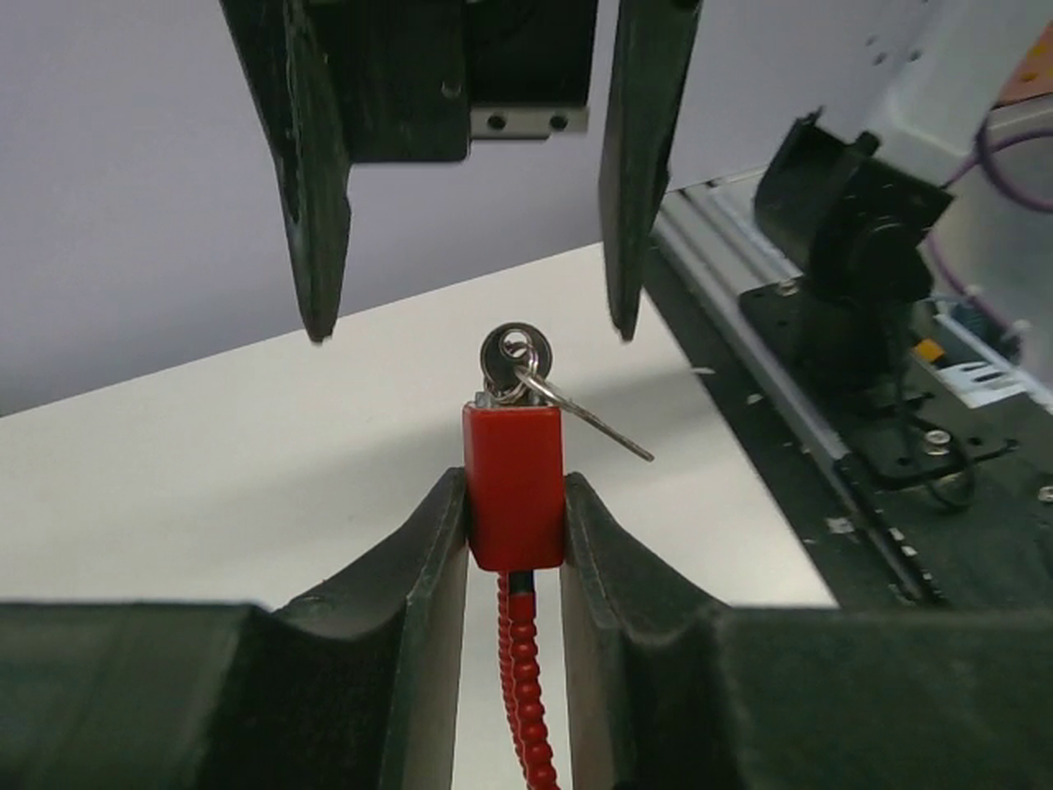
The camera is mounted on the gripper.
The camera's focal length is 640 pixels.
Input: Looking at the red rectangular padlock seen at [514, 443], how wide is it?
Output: 18 millimeters
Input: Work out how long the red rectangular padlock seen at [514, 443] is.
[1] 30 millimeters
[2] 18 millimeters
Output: 1
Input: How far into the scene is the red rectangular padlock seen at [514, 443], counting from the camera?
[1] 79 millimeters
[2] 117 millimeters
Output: 2
